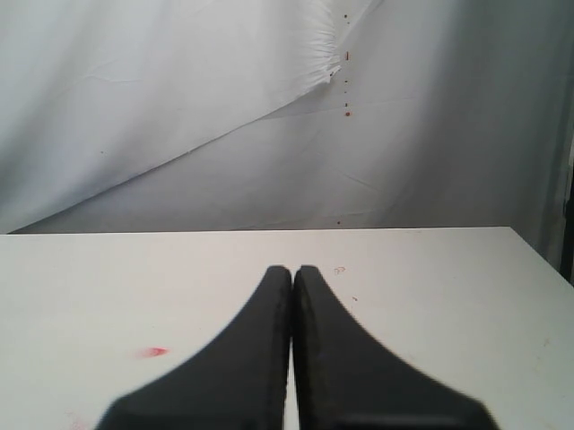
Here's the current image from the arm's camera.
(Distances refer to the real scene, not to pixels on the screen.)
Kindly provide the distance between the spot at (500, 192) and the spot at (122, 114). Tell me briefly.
My estimate is 31.1 inches.

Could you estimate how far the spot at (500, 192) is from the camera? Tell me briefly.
36.8 inches from the camera.

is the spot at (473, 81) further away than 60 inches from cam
no

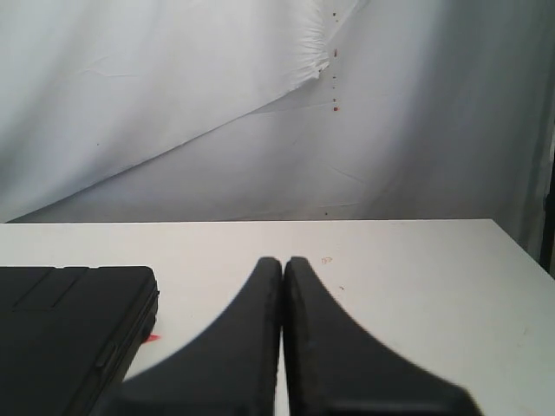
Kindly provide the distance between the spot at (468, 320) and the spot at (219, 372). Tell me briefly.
My estimate is 18.6 inches.

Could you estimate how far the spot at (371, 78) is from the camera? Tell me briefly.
33.3 inches from the camera.

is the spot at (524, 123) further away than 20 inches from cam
yes

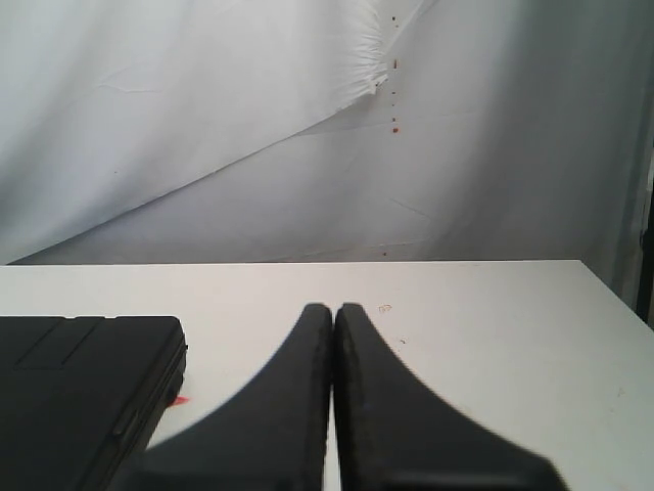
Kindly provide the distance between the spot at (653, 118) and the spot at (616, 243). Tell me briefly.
My estimate is 9.2 inches.

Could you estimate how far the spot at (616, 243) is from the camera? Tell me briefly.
37.4 inches from the camera.

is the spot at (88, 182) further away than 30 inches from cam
yes

